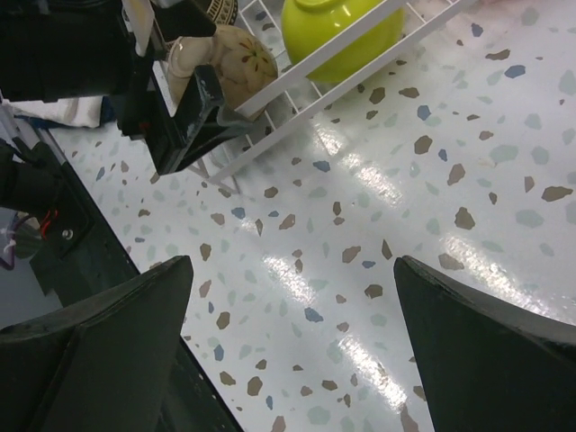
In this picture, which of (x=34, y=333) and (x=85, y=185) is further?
(x=85, y=185)

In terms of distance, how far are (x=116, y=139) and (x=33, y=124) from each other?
0.19 metres

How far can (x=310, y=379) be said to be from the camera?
12.41 inches

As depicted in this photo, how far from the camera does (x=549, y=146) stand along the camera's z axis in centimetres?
28.4

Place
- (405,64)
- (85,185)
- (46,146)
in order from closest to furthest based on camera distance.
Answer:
(405,64), (85,185), (46,146)

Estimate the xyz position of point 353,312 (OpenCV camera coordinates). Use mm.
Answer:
(52, 81, 314)

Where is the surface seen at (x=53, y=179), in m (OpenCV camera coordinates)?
(-0.333, -0.058, 0.483)

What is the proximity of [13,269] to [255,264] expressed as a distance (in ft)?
1.27

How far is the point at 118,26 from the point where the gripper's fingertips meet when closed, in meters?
0.15

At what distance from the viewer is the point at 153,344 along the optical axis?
0.11 meters

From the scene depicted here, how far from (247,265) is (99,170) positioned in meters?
0.28

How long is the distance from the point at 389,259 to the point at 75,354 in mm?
273

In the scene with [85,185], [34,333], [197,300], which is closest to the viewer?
[34,333]

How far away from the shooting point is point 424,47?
1.127 ft

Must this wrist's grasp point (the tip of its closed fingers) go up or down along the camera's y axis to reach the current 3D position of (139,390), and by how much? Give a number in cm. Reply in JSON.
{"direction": "down", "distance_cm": 3.1}

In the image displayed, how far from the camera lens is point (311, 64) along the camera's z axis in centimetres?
26.9

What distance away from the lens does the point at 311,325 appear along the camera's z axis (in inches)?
12.82

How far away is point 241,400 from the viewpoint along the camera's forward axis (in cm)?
33.5

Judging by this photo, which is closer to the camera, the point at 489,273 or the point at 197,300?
the point at 489,273

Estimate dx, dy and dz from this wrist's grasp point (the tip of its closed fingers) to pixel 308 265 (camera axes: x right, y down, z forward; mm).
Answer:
(14, 24, 191)

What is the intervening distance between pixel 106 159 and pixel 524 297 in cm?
50.7

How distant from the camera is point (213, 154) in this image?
0.41 metres

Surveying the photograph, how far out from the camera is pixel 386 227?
1.049 ft

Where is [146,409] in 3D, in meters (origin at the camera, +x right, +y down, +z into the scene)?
(-0.044, 0.056, 0.104)

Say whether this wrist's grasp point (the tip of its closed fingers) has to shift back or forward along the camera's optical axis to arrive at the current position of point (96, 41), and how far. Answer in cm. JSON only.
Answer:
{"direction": "forward", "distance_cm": 3.0}

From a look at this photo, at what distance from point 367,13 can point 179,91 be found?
0.17m

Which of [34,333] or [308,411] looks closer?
[34,333]
